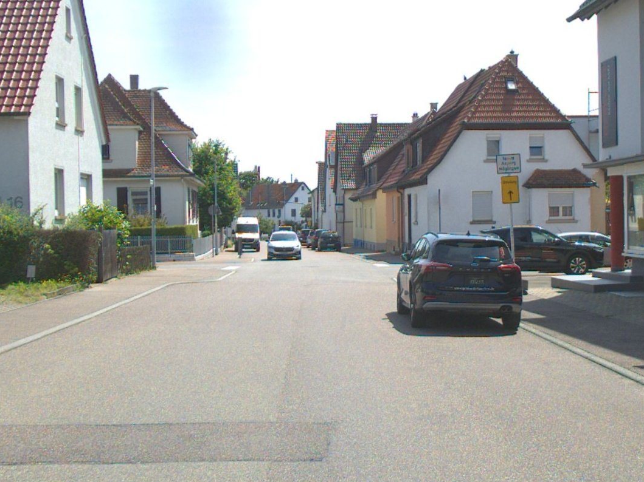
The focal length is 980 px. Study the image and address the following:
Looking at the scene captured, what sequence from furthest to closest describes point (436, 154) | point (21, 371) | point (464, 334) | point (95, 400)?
point (436, 154) > point (464, 334) > point (21, 371) > point (95, 400)

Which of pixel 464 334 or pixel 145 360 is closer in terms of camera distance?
pixel 145 360

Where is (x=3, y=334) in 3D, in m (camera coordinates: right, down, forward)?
(-4.77, 1.34, 15.05)

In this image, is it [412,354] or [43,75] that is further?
[43,75]

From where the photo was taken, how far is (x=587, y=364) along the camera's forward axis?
37.9 ft

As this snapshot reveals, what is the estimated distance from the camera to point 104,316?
1874cm

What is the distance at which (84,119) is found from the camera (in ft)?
109

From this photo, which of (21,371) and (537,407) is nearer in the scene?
(537,407)

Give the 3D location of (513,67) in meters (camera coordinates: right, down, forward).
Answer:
(9.48, -8.24, 48.16)

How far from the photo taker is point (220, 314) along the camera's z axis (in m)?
18.8

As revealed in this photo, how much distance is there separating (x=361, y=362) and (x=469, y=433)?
4190 millimetres

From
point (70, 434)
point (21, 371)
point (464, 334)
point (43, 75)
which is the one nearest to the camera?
point (70, 434)

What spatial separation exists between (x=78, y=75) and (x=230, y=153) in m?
46.5

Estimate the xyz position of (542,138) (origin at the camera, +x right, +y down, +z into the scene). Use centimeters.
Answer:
(1065, -476, 4695)

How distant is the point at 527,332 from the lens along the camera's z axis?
1540cm

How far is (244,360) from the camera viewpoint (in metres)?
12.0

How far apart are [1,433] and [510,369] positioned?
5721mm

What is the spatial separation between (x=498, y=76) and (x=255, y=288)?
25.3 m

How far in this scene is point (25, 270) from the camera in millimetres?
24632

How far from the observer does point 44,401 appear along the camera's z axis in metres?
9.33

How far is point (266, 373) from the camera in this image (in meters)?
10.8

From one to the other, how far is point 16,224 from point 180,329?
10.6 m

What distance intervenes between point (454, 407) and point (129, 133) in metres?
48.0
